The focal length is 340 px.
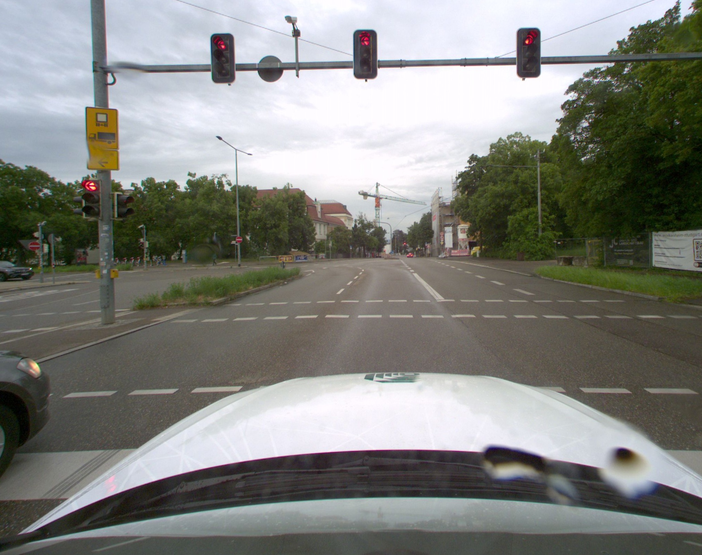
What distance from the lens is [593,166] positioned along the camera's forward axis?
1666cm

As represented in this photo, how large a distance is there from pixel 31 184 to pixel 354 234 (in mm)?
52051

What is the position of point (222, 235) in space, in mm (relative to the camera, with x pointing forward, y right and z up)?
(51584, -18570, 6220)

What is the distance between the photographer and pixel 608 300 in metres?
9.05

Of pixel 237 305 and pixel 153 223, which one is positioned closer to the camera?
pixel 237 305

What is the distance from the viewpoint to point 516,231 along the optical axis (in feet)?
108

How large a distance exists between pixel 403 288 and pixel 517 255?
1002 inches

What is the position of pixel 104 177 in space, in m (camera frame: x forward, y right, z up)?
(62.76, -42.58, 17.54)

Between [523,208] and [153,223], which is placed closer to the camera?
[523,208]

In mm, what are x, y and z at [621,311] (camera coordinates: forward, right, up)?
(7478, 6470, -808)

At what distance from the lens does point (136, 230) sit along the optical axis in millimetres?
52646

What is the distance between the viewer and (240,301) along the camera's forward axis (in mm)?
10888

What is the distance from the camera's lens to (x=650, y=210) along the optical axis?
51.3 ft

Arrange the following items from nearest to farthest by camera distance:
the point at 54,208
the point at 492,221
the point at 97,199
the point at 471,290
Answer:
1. the point at 471,290
2. the point at 492,221
3. the point at 54,208
4. the point at 97,199

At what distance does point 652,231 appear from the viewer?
49.5 ft

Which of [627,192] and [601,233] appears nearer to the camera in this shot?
[627,192]

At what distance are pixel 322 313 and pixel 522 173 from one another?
3620 cm

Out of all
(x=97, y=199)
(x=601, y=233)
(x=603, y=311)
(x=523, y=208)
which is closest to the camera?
(x=603, y=311)

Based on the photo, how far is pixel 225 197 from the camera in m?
52.3

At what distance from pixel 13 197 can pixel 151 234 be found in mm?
14109

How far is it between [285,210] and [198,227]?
13802 millimetres

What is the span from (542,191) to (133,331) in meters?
37.4

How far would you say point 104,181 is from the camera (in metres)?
62.7
